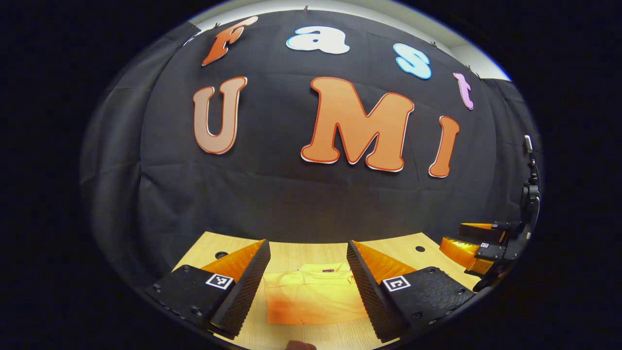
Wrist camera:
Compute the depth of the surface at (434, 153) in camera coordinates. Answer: About 0.473 meters
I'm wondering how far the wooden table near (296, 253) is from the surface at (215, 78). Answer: About 0.774 meters
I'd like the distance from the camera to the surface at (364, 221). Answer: About 0.564 meters
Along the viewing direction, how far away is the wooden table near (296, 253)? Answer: About 0.544 meters
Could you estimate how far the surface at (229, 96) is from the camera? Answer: About 0.357 meters
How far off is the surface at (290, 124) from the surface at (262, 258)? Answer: About 0.385 meters
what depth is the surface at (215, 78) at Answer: About 0.332 meters
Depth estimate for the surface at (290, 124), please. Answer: About 0.406 meters
